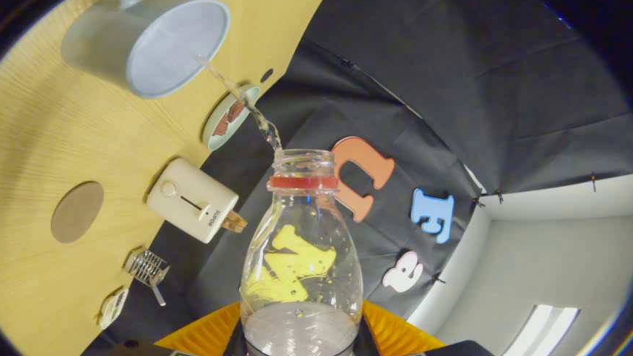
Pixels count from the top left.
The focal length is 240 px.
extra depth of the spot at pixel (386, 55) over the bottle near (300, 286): 69.2 centimeters.
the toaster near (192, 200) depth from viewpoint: 38.0 centimeters.
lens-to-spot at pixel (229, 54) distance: 31.3 centimeters.
